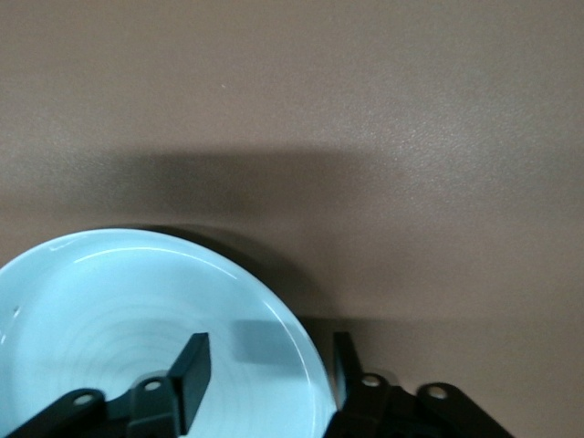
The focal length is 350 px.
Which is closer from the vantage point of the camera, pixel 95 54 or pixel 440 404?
pixel 440 404

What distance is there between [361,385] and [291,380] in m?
0.053

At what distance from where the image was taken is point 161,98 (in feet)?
0.513

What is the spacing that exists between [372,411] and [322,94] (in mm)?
119

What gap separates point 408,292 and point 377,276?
0.016 meters

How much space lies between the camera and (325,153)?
0.504 ft

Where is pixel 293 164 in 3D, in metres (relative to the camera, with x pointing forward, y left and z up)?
(0.156, 0.000, 0.025)

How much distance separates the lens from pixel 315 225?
15.9 cm

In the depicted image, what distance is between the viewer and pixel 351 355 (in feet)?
0.440

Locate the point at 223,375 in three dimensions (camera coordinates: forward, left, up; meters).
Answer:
(0.160, 0.032, -0.070)

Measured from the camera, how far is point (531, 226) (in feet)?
0.494

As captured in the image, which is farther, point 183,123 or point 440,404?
point 183,123

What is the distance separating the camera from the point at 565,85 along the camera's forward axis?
141mm

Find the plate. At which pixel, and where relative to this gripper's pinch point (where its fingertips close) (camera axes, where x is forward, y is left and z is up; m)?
[119, 337], offset (0.000, 0.070, 0.005)

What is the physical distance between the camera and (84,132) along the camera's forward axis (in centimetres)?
16.2

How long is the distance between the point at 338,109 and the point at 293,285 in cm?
8.1

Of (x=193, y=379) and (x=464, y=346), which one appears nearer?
(x=193, y=379)

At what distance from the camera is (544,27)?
13.9 centimetres
